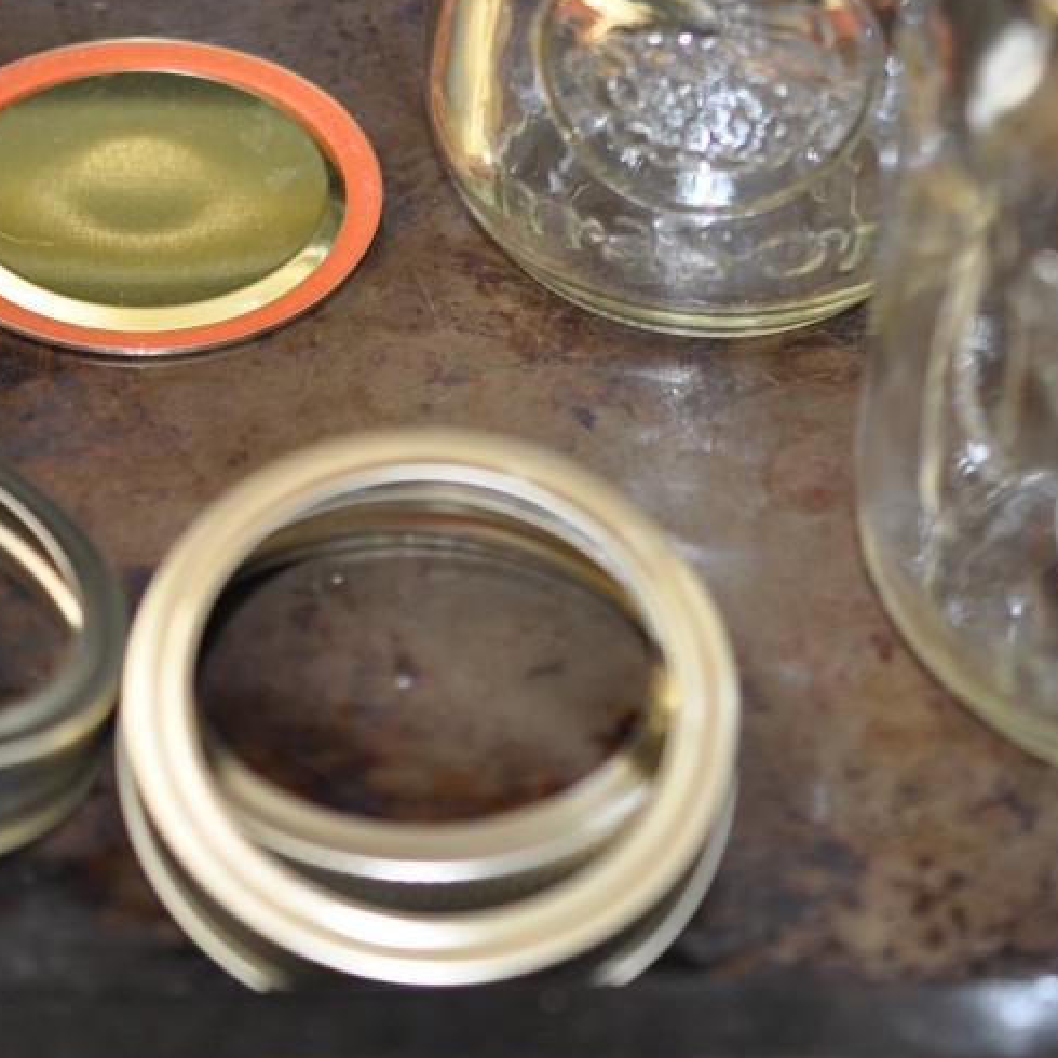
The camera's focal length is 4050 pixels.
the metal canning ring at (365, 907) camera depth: 465mm.
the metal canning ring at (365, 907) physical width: 72mm.
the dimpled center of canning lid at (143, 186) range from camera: 563mm.
